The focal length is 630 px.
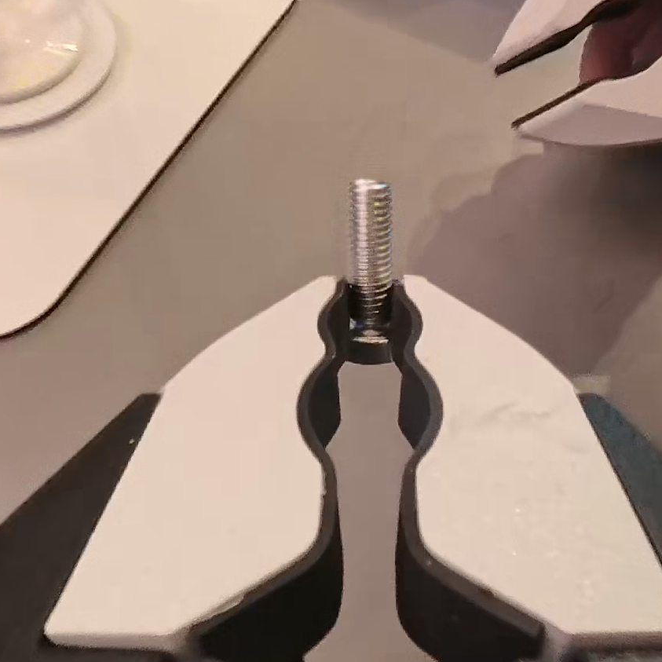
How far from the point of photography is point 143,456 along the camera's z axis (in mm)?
85

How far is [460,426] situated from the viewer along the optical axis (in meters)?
0.09

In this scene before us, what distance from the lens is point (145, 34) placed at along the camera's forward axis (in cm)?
27.9

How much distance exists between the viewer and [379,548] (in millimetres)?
191

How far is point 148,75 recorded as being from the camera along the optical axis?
26.9cm
